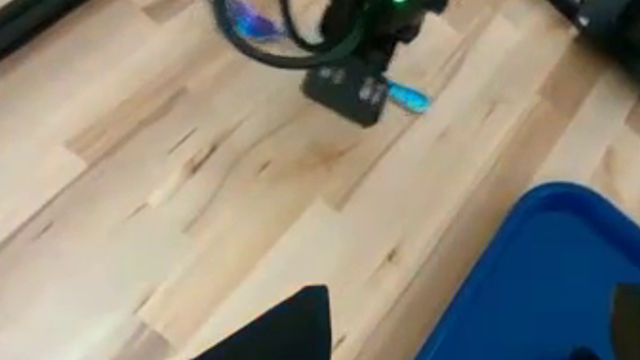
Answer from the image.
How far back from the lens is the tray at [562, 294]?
490 millimeters
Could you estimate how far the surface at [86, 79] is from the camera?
482 millimeters
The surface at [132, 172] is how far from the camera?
462 millimeters
